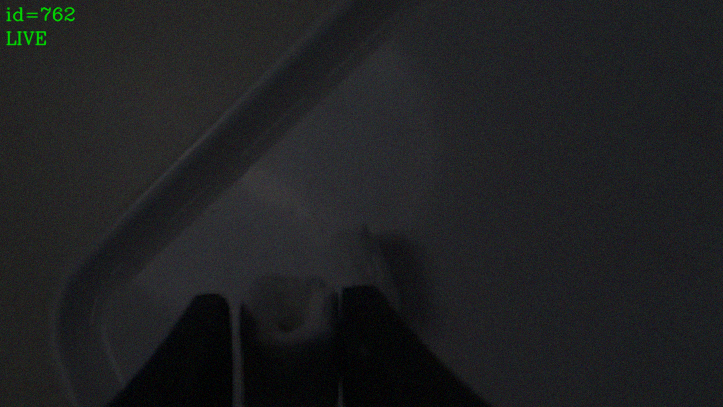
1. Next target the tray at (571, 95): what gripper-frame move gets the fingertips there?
Right 76 mm, up 22 mm, forward 79 mm
